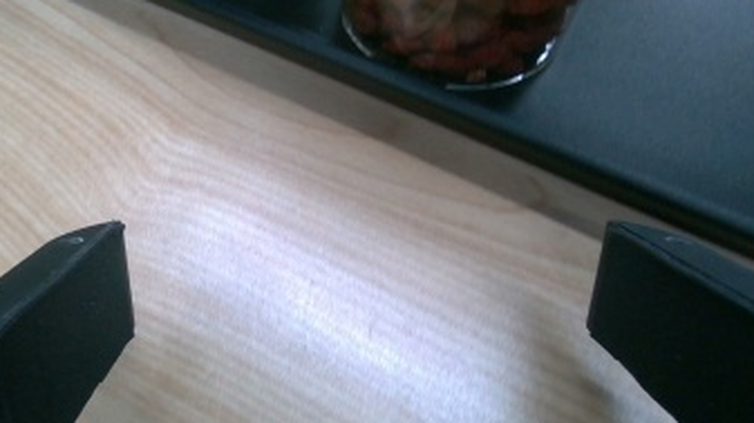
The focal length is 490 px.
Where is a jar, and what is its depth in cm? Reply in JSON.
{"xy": [457, 1], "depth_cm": 10.7}
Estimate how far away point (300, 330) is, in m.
0.108
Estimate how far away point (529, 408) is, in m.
0.098
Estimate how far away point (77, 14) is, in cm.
16.4
